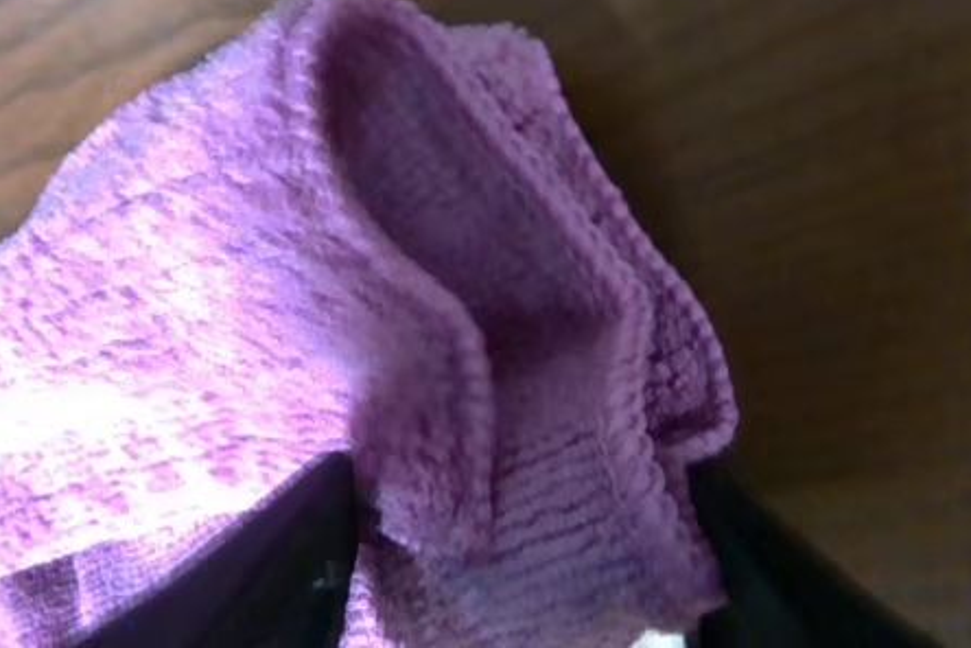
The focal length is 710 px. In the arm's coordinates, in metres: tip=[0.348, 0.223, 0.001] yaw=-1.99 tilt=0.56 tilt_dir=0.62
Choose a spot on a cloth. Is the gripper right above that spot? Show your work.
Cloth: at (331, 263)
Going straight down, the gripper lands at: (514, 511)
Offset right in the picture ≈ -0.014 m
Offset up in the picture ≈ 0.036 m
Picture right, in the arm's axes = (cos(yaw), sin(yaw)) = (cos(-1.99), sin(-1.99)) = (-0.407, -0.913)
Picture up, in the arm's axes = (-sin(yaw), cos(yaw)) = (0.913, -0.407)
Move = offset right × picture right + offset up × picture up = -0.014 × (-0.407, -0.913) + 0.036 × (0.913, -0.407) = (0.039, -0.002) m
Goal = tip + move = (0.348, 0.223) + (0.039, -0.002) = (0.387, 0.221) m
Length of the move = √(0.039² + (-0.002)²) = 0.039 m
Lined up (within 0.02 m)? 0.039 ≥ 0.02, so no
